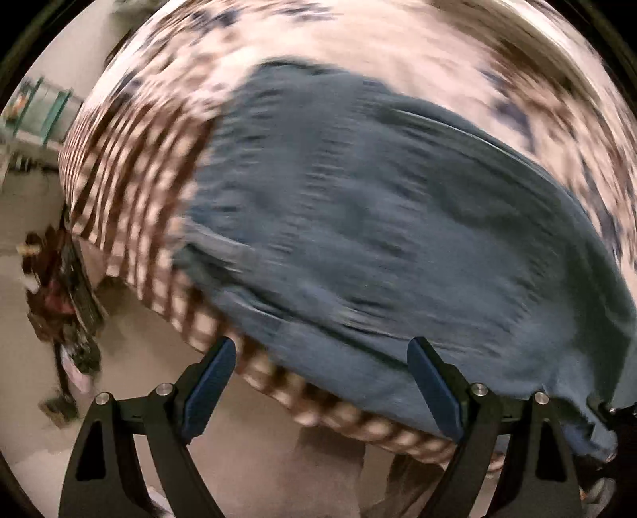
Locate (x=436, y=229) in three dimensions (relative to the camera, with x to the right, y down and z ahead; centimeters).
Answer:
(7.6, -2.6, 14.4)

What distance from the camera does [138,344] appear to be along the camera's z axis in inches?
27.80

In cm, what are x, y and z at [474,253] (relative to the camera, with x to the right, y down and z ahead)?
(10.4, -1.1, 14.1)

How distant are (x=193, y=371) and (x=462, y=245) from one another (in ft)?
0.549

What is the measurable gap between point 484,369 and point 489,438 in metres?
0.114

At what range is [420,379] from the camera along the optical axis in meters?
0.095

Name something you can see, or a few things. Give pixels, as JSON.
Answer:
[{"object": "floral bedspread", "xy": [398, 43]}, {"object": "blue denim pants", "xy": [378, 238]}]

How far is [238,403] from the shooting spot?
25.20 inches

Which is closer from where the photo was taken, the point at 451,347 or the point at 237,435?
the point at 451,347

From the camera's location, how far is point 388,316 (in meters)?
0.147

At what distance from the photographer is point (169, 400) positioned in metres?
0.065

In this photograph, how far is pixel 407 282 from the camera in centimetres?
14.4

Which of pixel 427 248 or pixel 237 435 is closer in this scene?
pixel 427 248

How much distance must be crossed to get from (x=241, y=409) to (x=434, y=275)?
28.45 inches

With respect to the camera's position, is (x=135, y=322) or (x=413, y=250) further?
(x=135, y=322)

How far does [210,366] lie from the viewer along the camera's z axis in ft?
0.282

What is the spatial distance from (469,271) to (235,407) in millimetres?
748

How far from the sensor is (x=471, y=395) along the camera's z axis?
0.214ft
